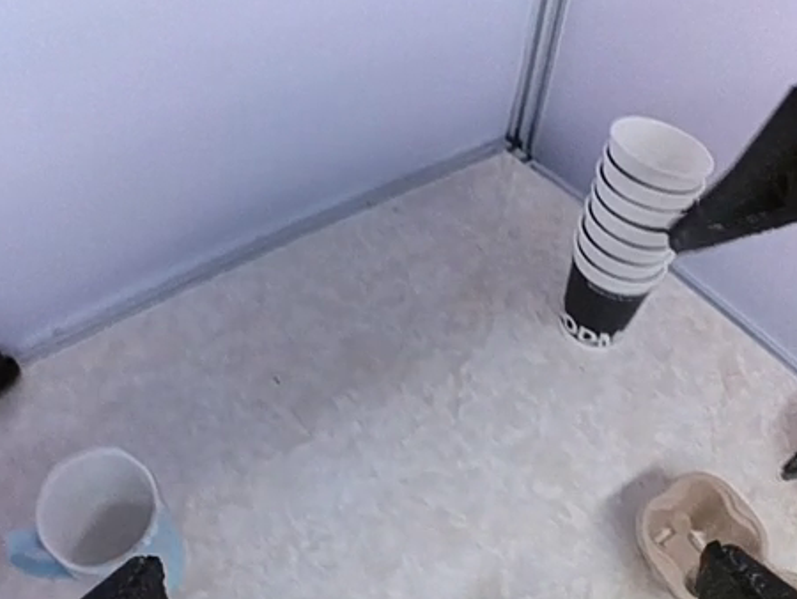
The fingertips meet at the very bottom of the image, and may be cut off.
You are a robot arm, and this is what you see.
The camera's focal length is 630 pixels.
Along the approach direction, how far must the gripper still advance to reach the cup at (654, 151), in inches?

15.9 inches

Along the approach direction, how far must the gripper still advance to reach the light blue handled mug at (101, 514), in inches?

8.0 inches

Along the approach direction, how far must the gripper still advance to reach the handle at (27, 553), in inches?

5.6 inches

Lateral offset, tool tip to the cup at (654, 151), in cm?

right: 18.3 centimetres

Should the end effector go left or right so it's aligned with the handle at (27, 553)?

left

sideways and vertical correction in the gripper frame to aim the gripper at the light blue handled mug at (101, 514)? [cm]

left: 22.2 centimetres and down: 21.8 centimetres

